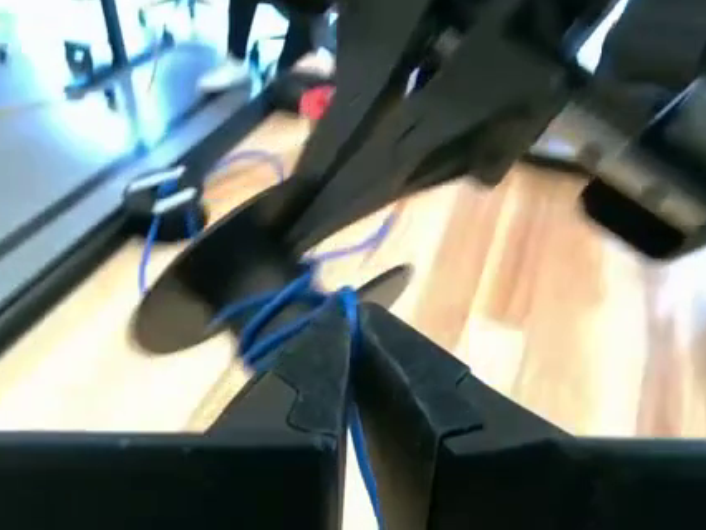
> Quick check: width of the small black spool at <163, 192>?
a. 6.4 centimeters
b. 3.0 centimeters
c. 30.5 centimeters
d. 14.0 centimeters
a. 6.4 centimeters
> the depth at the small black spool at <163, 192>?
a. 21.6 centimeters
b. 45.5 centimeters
b. 45.5 centimeters
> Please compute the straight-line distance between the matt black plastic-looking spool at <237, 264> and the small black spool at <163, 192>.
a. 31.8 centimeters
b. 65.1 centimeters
a. 31.8 centimeters
